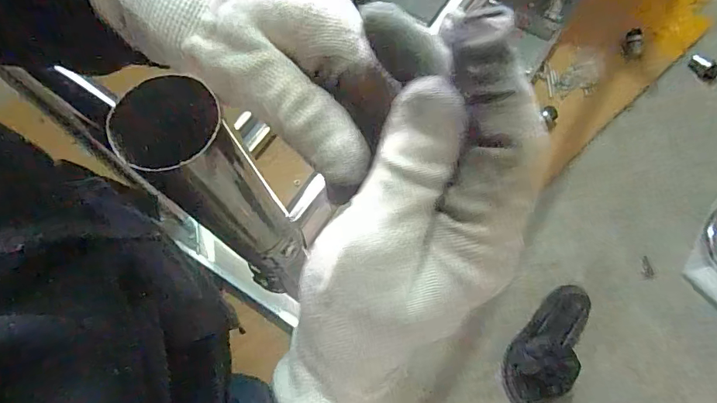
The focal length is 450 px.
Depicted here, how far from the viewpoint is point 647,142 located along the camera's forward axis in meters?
0.984

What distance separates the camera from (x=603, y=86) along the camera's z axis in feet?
3.380

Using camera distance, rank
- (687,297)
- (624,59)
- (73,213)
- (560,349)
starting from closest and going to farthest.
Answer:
(73,213) < (560,349) < (687,297) < (624,59)

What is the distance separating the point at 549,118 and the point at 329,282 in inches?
37.79

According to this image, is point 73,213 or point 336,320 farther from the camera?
point 73,213

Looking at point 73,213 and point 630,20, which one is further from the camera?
point 630,20

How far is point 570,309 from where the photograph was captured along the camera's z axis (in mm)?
828

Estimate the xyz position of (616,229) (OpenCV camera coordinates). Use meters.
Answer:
(0.544, 0.060, 0.923)

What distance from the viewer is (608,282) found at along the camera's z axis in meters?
0.885

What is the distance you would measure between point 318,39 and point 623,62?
1136 mm

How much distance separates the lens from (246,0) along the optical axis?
0.156 metres

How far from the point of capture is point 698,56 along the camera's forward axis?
3.421ft

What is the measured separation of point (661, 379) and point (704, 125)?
0.584 m

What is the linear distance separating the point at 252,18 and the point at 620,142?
104.0 cm

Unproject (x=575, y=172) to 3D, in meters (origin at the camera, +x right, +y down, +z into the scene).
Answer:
(0.472, -0.063, 0.957)

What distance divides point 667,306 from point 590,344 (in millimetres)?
180

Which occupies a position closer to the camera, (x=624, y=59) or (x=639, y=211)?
(x=639, y=211)

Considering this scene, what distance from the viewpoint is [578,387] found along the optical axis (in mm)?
809

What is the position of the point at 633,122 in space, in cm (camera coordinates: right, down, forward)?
(63.2, -18.0, 100.5)

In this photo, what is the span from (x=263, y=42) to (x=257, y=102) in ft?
0.067

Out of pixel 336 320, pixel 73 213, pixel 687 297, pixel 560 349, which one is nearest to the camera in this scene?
pixel 336 320

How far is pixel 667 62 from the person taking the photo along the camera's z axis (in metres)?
1.060

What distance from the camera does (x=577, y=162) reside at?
37.90 inches
